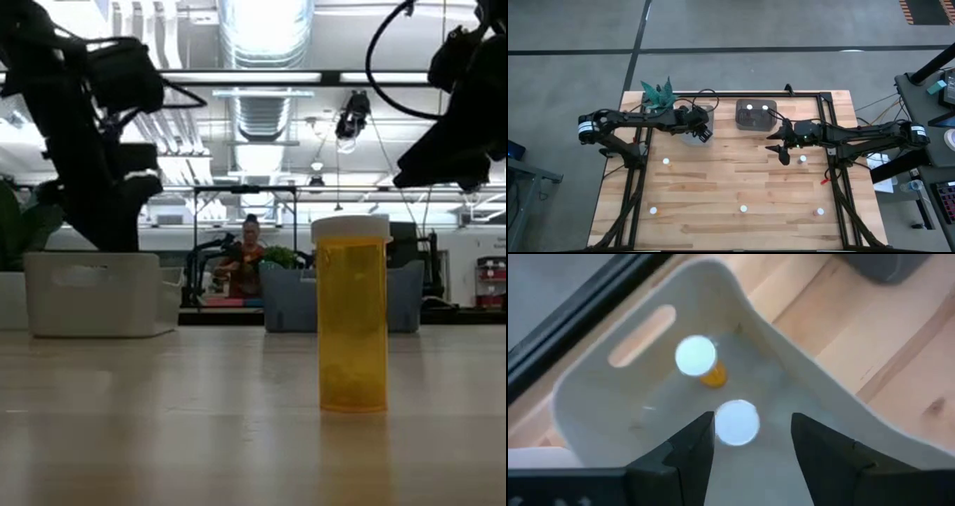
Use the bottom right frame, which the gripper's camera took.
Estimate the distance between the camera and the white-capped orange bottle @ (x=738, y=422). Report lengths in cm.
13.7cm

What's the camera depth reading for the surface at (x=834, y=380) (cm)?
14.2cm

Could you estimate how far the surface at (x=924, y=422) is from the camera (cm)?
17.7cm

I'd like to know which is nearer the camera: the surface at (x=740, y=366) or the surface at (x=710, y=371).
the surface at (x=710, y=371)

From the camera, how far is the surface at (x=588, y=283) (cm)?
24.6cm

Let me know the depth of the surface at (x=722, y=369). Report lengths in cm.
18.8cm

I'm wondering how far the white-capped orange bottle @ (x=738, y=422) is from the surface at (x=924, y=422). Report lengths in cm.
15.4cm

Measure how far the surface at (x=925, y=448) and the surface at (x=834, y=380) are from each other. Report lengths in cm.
5.7cm

